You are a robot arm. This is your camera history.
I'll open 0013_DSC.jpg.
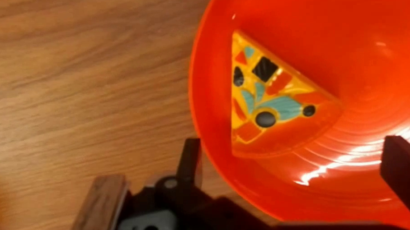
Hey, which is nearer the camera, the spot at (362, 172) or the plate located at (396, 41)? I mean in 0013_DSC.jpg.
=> The plate located at (396, 41) is closest.
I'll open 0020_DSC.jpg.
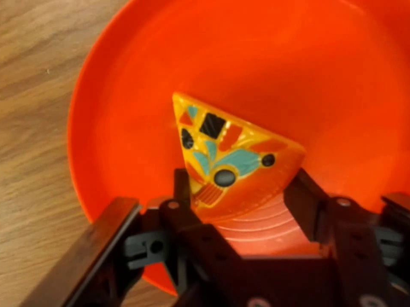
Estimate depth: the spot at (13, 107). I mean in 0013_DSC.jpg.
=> 23.1 centimetres or so.
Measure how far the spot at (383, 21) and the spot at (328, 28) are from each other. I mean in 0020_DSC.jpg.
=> ~2.4 centimetres
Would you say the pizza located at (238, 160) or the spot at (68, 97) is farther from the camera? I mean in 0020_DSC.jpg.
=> The more distant is the spot at (68, 97).
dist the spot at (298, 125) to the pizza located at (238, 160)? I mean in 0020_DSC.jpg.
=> Looks like 4.6 centimetres.
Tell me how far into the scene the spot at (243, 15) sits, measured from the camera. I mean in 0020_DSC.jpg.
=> I'd say 15.6 centimetres.
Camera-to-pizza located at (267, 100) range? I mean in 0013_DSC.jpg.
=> That's 18.2 centimetres.
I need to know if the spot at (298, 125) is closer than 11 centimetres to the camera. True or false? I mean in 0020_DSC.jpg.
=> false
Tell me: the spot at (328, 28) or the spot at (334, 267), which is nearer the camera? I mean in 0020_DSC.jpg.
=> The spot at (334, 267), by the look of it.
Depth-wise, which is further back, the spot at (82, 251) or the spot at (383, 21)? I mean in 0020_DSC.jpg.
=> Looks like the spot at (383, 21).
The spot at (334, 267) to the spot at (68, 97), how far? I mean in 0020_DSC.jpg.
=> approx 15.9 centimetres
